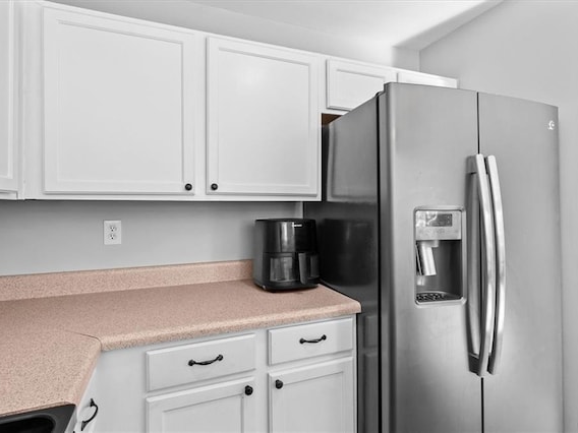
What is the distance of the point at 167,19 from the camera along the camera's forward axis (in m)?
1.83

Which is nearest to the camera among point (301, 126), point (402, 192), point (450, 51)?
point (402, 192)

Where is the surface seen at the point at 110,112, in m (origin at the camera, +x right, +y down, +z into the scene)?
(-0.75, -0.44, 1.44)

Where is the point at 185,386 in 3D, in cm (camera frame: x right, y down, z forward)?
(-36, 60, 121)

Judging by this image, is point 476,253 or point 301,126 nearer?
point 476,253

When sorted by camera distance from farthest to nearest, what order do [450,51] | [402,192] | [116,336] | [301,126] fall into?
[450,51] → [301,126] → [402,192] → [116,336]

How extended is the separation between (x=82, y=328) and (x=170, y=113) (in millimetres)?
942

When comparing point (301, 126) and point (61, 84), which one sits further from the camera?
point (301, 126)

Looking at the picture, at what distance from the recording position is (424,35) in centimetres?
229

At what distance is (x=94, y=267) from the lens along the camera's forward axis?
1.69 metres

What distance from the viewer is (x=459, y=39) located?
2.21 meters

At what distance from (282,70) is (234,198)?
0.69 meters

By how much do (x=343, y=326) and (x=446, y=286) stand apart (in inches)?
18.0

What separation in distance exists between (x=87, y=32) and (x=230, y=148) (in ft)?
2.45

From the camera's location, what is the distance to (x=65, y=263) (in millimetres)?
1640

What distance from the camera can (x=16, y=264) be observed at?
5.10 feet

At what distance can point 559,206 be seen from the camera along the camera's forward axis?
1586 millimetres

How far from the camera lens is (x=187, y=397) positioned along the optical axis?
120cm

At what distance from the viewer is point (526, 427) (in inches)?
58.8

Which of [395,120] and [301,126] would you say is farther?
[301,126]

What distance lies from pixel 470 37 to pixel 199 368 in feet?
7.68

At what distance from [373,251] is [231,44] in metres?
1.16

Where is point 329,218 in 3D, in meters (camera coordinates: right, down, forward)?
(0.20, 0.01, 1.79)
